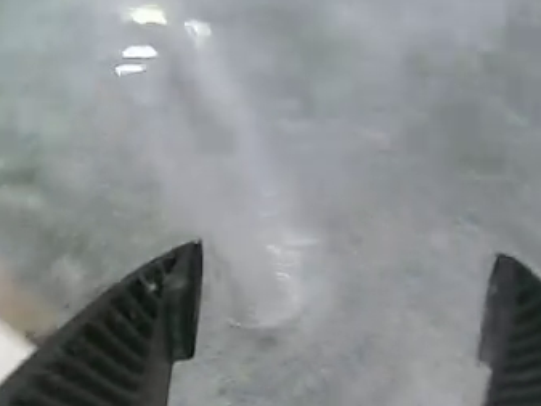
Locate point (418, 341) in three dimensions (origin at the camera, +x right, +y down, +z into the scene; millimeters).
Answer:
(50, 47, 249)

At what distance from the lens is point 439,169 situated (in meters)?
0.224

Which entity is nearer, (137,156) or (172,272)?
(172,272)

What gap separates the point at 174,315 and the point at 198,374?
14.3 cm

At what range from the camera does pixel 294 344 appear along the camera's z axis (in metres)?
0.250

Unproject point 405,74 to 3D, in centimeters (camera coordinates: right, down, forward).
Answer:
(4.0, -3.8, 21.1)

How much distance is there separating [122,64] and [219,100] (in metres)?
0.029

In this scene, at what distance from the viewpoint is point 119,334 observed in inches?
4.27

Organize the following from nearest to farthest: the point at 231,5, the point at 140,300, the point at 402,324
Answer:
the point at 140,300
the point at 231,5
the point at 402,324

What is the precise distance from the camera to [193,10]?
0.659ft

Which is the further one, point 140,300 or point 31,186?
point 31,186

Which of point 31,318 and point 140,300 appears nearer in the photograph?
point 140,300

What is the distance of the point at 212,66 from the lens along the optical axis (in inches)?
8.15

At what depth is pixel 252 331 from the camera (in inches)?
9.72

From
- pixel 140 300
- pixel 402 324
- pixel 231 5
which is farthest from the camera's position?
pixel 402 324

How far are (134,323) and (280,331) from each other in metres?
0.141

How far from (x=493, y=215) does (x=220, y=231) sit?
0.087 m

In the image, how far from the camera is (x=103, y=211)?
0.224 m

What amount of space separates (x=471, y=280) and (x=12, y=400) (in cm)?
17.6

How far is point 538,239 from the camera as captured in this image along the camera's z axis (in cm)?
23.6

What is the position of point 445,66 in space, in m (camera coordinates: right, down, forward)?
(0.052, -0.040, 0.210)

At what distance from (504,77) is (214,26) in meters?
0.087

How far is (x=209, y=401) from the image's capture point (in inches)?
10.16
